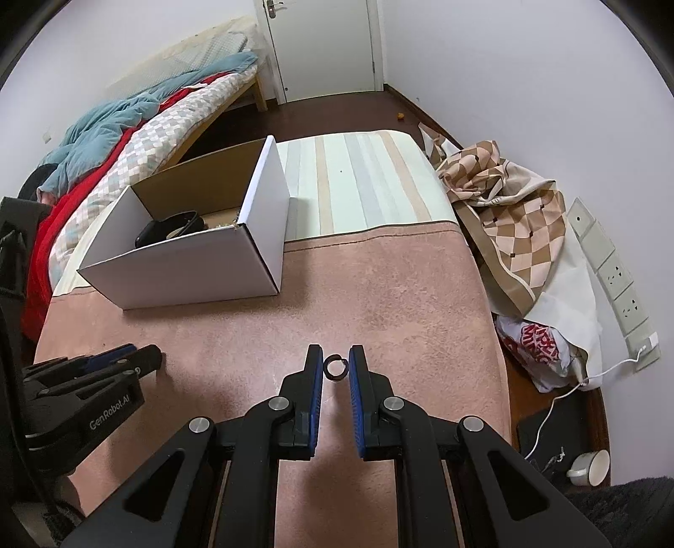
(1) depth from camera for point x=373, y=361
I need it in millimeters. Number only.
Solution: 154
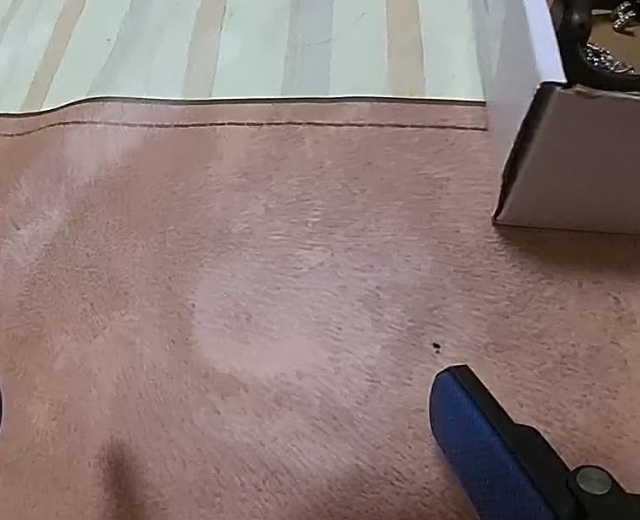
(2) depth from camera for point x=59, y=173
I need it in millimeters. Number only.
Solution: 187
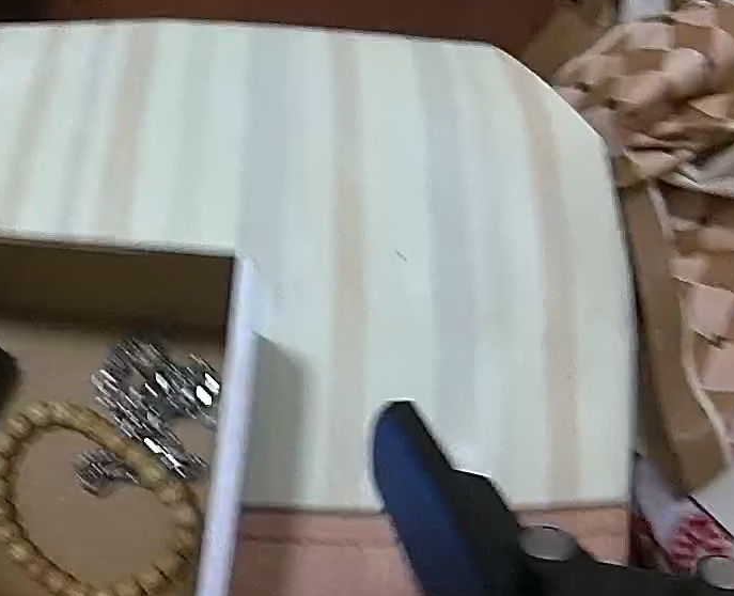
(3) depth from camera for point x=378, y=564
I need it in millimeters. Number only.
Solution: 225
